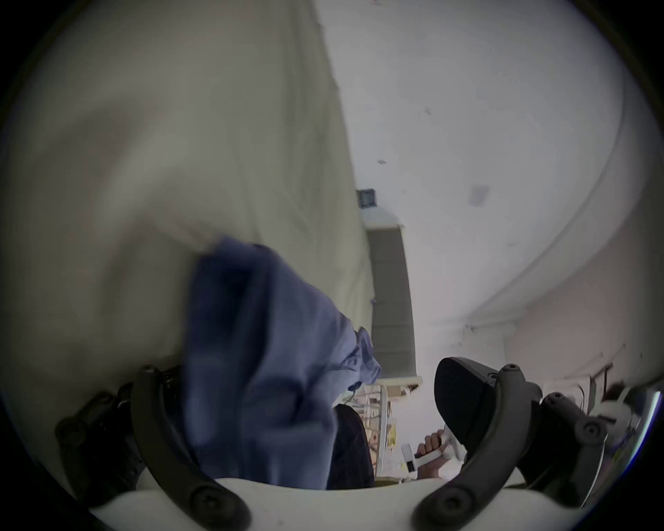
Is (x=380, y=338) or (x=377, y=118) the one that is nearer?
(x=377, y=118)

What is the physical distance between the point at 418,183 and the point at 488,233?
106.2 centimetres

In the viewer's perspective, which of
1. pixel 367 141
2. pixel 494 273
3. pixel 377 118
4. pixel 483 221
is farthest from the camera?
pixel 494 273

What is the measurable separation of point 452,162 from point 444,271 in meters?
1.54

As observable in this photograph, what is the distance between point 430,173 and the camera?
1.14m

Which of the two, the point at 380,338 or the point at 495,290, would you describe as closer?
the point at 380,338

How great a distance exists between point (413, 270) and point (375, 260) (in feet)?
3.54

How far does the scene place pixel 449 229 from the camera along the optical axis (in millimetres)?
1598

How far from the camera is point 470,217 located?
142.9 centimetres

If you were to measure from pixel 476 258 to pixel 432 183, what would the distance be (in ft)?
4.42

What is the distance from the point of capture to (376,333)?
1.14 metres

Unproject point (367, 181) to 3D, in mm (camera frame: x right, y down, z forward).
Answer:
(239, -584, 1256)

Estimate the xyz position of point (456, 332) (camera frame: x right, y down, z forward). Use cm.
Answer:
(327.7, 174.6, 434.7)

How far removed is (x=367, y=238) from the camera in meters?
1.51

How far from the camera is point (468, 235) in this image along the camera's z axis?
1.64m

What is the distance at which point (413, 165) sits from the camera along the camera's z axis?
1.10 m

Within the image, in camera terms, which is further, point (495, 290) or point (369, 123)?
point (495, 290)

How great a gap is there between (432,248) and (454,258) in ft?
1.31

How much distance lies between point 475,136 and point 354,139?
767 millimetres

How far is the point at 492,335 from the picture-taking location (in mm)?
3983

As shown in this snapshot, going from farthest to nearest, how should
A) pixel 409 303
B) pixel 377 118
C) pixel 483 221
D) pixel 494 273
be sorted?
pixel 494 273
pixel 483 221
pixel 409 303
pixel 377 118

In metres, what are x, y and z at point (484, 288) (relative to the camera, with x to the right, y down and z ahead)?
(2.472, 0.360, 2.568)

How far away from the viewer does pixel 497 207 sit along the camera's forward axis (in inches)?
50.19
